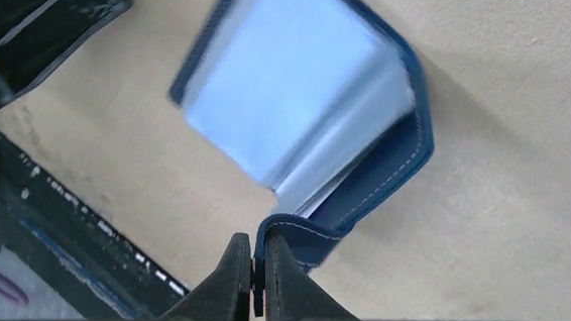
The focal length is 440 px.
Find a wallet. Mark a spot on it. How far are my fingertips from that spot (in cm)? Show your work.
Where the fingertips would meet: at (258, 240), depth ≈ 15.0 cm
Wallet: at (331, 132), depth ≈ 20.4 cm
Ahead = object depth − fingertip depth = 20.4 − 15.0 = 5.4 cm
Right of the fingertips ≈ 3.3 cm
Down from the fingertips ≈ -4.5 cm
Distance = √(ahead² + right² + down²) = √(5.4² + 3.3² + (-4.5)²) = 7.8 cm
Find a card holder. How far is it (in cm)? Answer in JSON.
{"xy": [392, 158], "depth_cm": 19.8}
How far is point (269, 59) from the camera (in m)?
0.202
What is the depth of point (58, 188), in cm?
33.8
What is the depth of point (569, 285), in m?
0.193
